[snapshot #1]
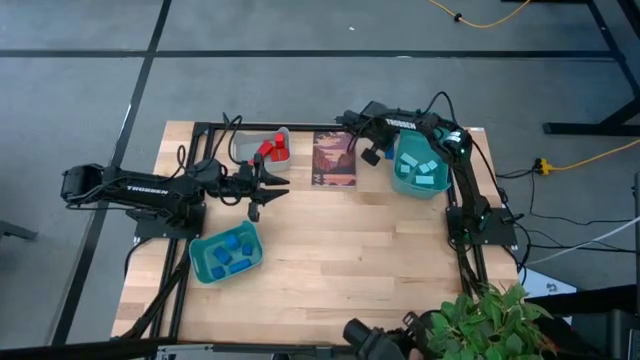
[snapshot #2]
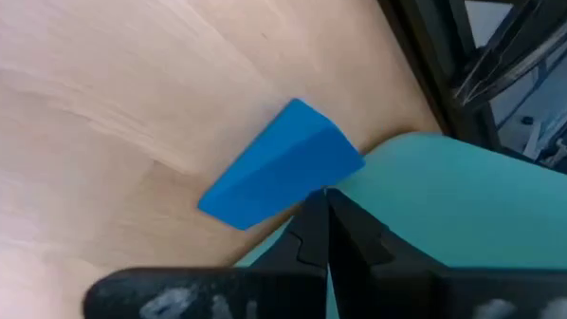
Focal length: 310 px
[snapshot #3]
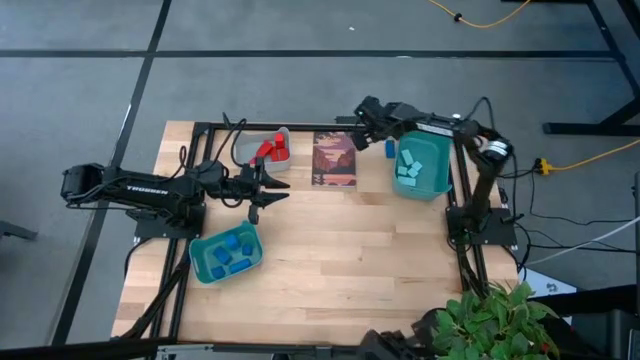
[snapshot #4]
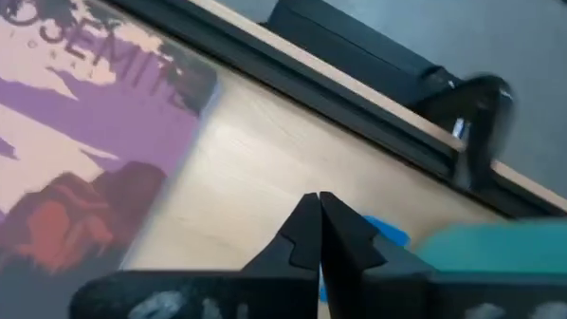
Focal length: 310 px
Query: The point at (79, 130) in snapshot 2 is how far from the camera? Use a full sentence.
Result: The point at (79, 130) in snapshot 2 is at a depth of 9 centimeters.
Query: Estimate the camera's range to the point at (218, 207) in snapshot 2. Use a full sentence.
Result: Along the camera's viewing axis, the point at (218, 207) in snapshot 2 is 13 centimeters out.
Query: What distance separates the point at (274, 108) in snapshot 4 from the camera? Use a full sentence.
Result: The image puts the point at (274, 108) in snapshot 4 at a depth of 19 centimeters.
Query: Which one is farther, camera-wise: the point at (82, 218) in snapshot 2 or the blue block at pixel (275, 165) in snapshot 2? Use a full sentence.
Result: Of the point at (82, 218) in snapshot 2 and the blue block at pixel (275, 165) in snapshot 2, the one farther from the camera is the blue block at pixel (275, 165) in snapshot 2.
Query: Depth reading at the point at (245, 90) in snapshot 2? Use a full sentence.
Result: From the lens, the point at (245, 90) in snapshot 2 is about 11 centimeters away.
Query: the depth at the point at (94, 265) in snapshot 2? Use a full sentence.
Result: The estimated depth of the point at (94, 265) in snapshot 2 from the camera is 11 centimeters.
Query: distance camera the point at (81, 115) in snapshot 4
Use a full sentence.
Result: The distance between the lens and the point at (81, 115) in snapshot 4 is 17 centimeters.
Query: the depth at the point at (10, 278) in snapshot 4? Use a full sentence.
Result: Relative to the camera, the point at (10, 278) in snapshot 4 sits at a depth of 16 centimeters.
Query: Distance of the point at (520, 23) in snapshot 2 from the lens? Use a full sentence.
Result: The point at (520, 23) in snapshot 2 is at a depth of 12 centimeters.
